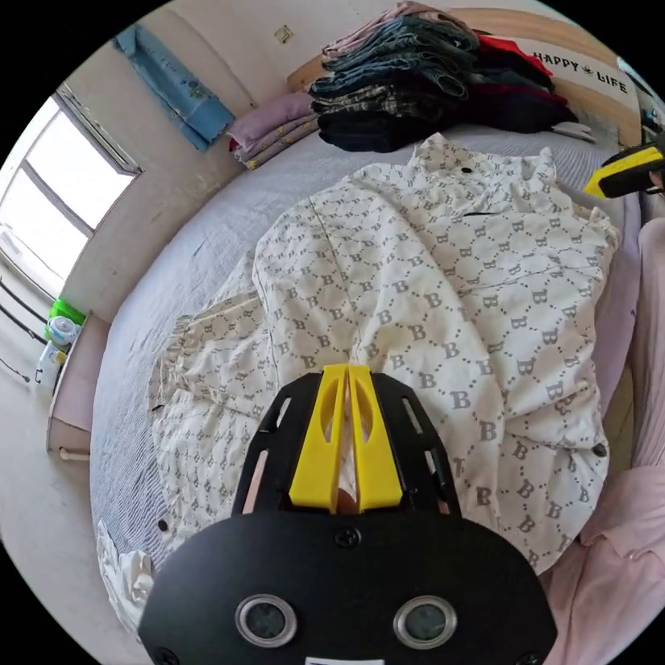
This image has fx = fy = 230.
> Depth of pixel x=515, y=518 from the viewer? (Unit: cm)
Roughly 9.1 cm from the viewpoint.
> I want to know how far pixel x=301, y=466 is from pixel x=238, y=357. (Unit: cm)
Somewhere around 22.4 cm.
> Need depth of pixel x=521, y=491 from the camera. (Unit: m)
About 0.099 m.
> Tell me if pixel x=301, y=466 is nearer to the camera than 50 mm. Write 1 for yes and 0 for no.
0
